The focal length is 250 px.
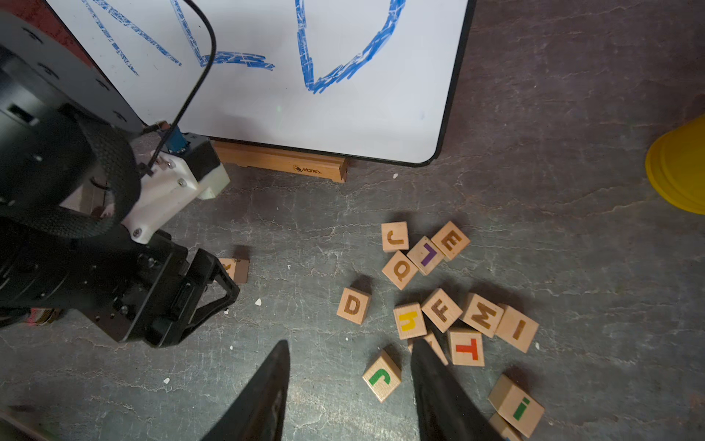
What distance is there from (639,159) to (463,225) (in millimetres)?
200

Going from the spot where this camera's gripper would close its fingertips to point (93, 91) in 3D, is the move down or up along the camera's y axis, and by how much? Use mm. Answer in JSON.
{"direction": "up", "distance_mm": 108}

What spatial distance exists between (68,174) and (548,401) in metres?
0.405

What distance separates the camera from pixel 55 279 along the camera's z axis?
0.139 metres

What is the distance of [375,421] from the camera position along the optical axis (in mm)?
273

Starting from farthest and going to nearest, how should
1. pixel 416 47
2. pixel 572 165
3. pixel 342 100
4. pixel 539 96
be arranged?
pixel 539 96
pixel 572 165
pixel 342 100
pixel 416 47

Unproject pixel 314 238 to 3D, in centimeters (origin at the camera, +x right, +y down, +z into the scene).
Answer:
(-4.6, 2.9, 33.4)

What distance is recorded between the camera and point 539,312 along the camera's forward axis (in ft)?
0.867

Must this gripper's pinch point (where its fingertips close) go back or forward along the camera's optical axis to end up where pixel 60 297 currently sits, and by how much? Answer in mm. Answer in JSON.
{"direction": "forward", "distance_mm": 50}

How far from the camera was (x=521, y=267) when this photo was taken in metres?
0.277

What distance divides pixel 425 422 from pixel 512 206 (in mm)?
278

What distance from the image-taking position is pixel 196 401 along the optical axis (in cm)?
31.8

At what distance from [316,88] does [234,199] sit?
214mm

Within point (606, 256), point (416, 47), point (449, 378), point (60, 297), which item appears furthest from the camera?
point (606, 256)

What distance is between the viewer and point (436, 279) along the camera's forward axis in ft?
0.959

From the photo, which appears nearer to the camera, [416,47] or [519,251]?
[416,47]

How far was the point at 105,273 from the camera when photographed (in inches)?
6.34

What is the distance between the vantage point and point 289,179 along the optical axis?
36.2 cm

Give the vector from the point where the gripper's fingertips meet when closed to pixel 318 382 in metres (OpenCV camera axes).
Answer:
(-0.037, 0.134, 0.199)

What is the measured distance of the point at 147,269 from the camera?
0.576 feet

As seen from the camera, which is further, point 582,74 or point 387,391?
point 582,74

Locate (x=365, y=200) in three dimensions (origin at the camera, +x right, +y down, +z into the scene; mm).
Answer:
(23, -18, 332)

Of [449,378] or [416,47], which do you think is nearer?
[449,378]

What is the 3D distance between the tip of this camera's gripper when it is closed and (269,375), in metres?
0.032

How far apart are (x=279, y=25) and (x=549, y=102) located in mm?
327

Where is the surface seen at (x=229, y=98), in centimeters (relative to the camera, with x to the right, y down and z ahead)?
(-13.5, -12.4, 28.2)

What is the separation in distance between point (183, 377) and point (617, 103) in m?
0.631
